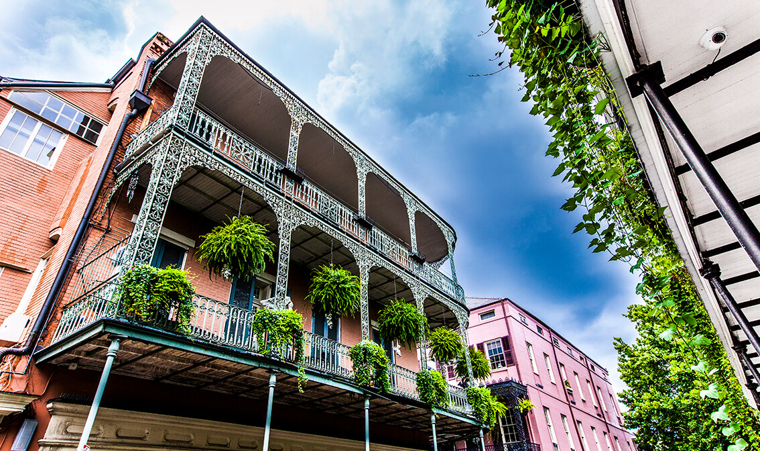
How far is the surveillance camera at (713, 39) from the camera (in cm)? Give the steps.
Opposite edges: (700, 38), (727, 38)
Actual size ≈ 14.2 cm
Size in pixels = 727 - 700 = 27 px
Focal length ≈ 410 px
Depth = focal length · actual size / size in pixels = 410 · 14.2 / 27 = 215.6 cm
